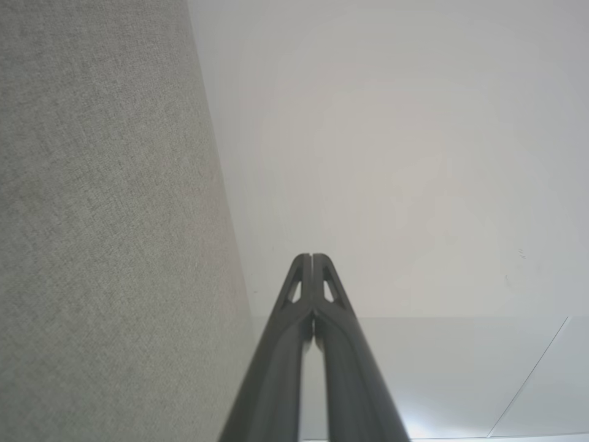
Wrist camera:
The camera is separated from the spot at (156, 94) by 24.1 centimeters.
In this image, the depth of the spot at (186, 142) is roughly 28.5 centimeters.
Along the camera's viewing axis, the spot at (127, 132) is 20.6 centimeters out.
